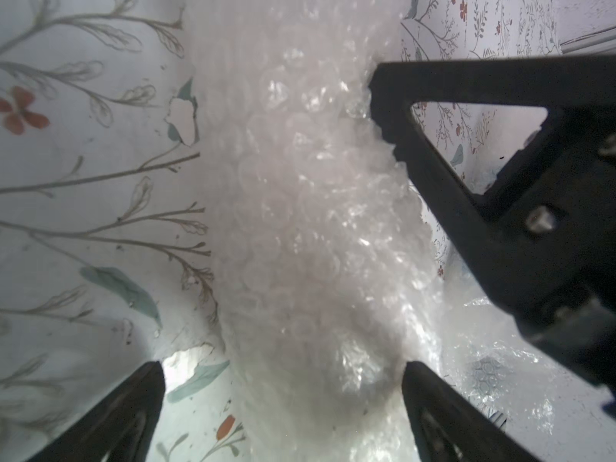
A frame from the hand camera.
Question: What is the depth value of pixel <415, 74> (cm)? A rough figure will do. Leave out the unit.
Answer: 8

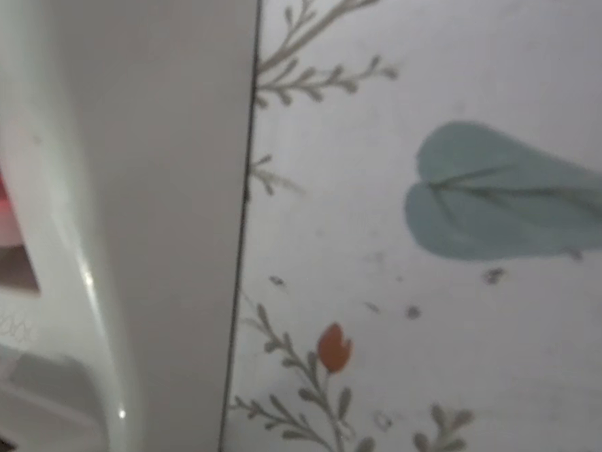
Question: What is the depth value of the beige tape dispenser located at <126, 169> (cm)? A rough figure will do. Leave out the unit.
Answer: 7

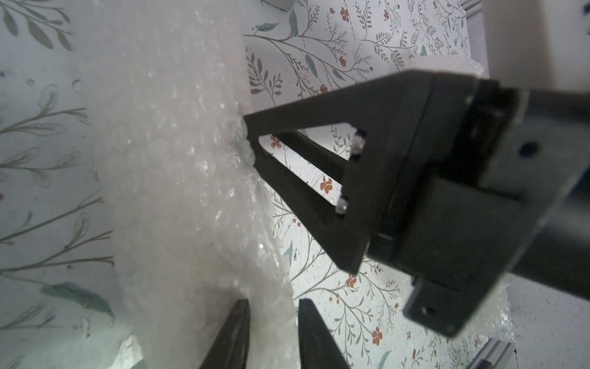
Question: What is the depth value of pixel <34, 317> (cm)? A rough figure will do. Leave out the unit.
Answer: 9

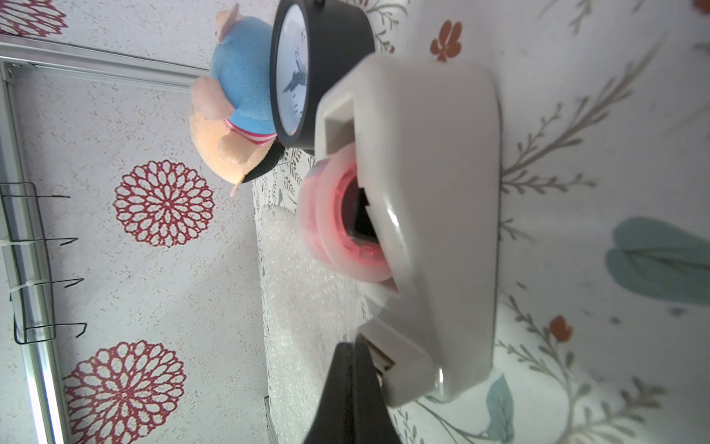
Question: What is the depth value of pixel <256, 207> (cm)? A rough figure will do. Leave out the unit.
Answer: 53

